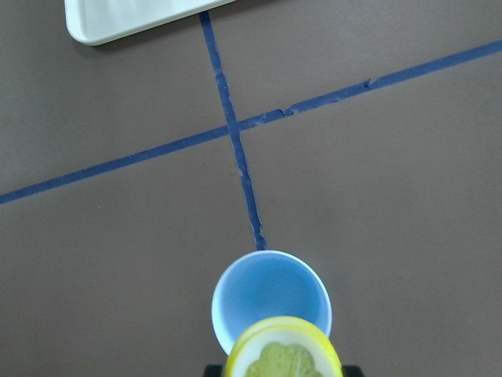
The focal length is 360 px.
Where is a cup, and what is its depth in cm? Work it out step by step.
Pixel: (267, 284)
Edges: (212, 307), (325, 288)
Size in pixels = √((325 - 212)² + (307 - 288)²) = 115 px
True size ≈ 8.7 cm
Depth = focal length × true size / size in pixels = 360 × 8.7 / 115 = 27.2 cm
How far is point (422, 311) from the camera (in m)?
0.289
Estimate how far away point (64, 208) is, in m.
0.371
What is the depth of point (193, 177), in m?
0.347
